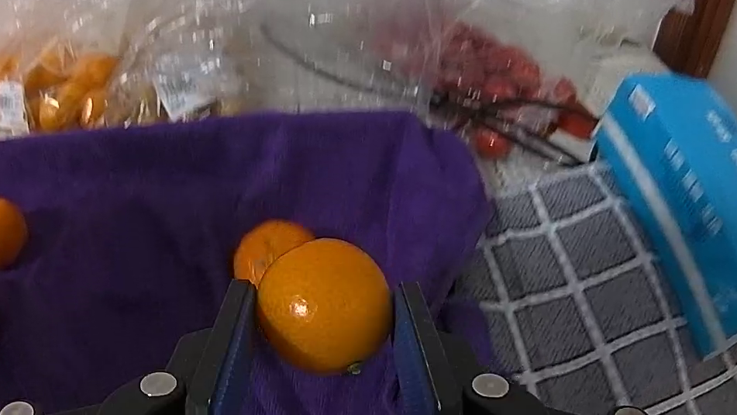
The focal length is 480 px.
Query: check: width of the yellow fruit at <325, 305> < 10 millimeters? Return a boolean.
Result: false
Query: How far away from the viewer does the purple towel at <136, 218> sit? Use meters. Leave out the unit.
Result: 0.261
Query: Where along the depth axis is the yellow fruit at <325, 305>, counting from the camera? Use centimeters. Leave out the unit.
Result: 10.5
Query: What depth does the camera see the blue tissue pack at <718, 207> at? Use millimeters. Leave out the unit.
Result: 171
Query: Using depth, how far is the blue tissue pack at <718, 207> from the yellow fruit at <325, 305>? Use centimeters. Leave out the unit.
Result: 19.9
